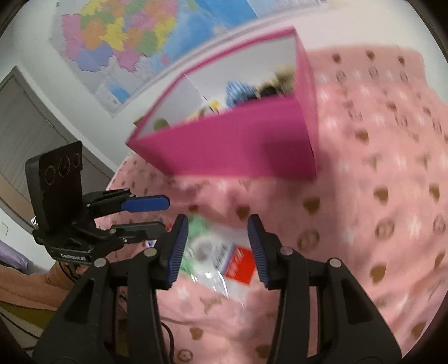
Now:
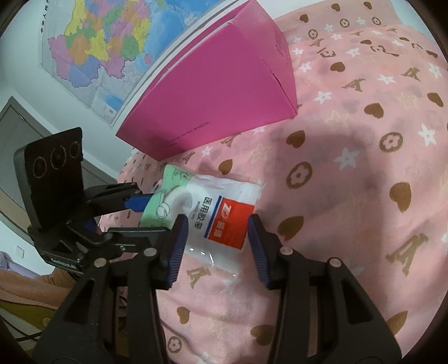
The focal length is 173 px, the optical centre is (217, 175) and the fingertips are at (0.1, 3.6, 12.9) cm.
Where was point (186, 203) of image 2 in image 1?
[205, 247]
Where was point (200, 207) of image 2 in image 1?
[217, 250]
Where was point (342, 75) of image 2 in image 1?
[363, 145]
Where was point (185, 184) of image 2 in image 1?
[204, 229]
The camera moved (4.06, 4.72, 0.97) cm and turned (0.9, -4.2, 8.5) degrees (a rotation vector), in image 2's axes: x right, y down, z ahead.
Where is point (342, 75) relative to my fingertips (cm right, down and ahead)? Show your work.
Match in image 1: (363, 145)
Lens distortion: too large to triangulate
Estimated depth ≈ 12.1 cm
Right of the camera ≈ 13.0 cm
Down from the camera ≈ -10.5 cm
From the fingertips = (right, down, depth) - fingertips = (13.0, -10.5, 12.1) - (0.1, 3.6, 12.9) = (12.9, -14.1, -0.8) cm
Would the fingertips close on that exact spot? no
